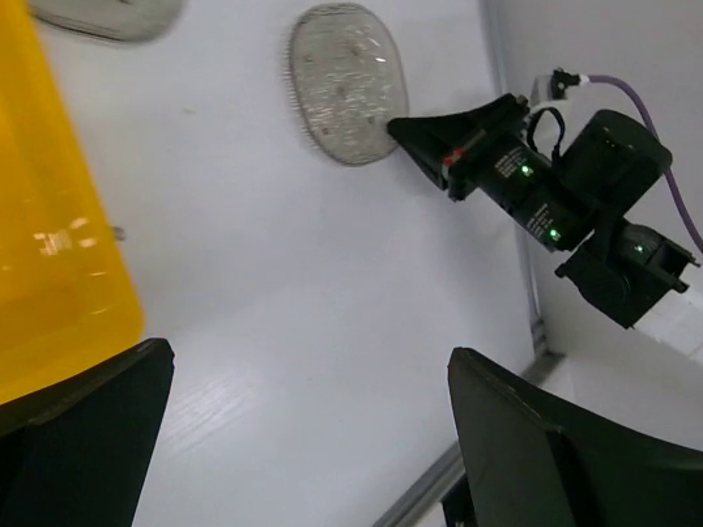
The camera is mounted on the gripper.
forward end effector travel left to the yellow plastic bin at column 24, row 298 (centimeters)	11.9
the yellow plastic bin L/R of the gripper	left
